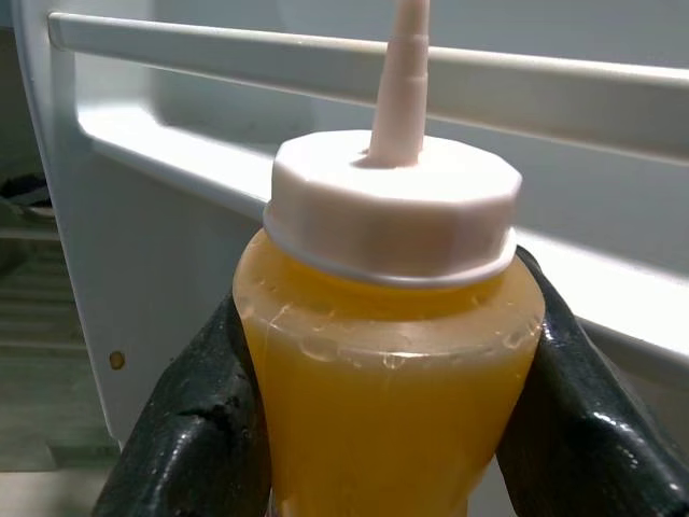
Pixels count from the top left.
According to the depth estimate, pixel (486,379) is 5.7 cm from the camera.
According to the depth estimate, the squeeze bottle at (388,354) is 5.4 cm from the camera.
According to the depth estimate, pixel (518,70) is 8.7 cm from the camera.
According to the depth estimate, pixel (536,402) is 6.0 cm from the camera.
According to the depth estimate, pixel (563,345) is 6.0 cm from the camera.
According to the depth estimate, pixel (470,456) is 6.4 cm from the camera.
